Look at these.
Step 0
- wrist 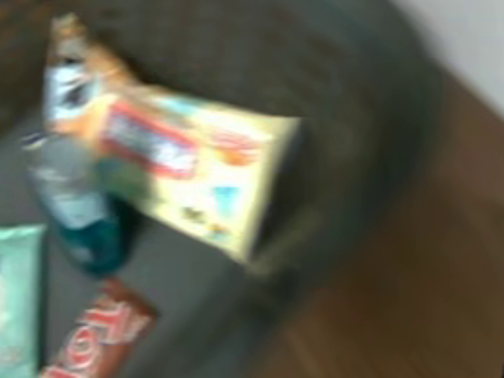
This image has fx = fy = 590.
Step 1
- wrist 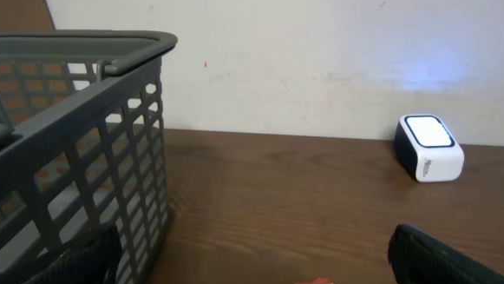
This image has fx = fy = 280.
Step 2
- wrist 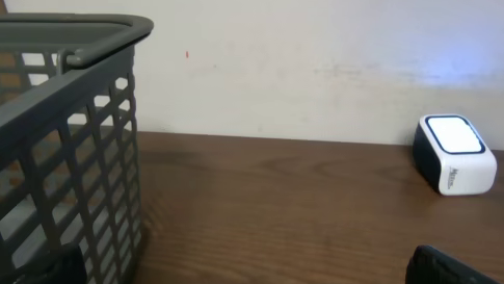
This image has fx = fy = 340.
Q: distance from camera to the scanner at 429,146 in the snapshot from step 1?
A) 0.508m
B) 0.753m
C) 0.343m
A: A) 0.508m
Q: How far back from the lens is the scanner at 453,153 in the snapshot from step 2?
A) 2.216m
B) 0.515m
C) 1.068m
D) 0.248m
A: B) 0.515m
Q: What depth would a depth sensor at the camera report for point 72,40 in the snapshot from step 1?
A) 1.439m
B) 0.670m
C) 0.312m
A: C) 0.312m
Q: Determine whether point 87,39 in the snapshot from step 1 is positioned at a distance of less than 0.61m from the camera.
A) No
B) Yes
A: B) Yes
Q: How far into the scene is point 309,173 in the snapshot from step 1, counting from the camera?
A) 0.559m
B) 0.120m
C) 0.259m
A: A) 0.559m
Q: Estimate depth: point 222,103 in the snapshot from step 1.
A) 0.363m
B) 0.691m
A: B) 0.691m
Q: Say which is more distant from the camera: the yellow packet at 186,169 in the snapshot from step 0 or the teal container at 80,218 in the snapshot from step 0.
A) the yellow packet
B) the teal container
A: A) the yellow packet
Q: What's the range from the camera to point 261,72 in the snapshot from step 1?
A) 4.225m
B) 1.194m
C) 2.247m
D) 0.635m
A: D) 0.635m
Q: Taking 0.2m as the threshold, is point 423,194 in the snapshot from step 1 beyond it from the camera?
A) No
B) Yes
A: B) Yes
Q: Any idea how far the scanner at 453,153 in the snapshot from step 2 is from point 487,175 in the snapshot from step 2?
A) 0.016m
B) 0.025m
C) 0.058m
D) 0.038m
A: C) 0.058m
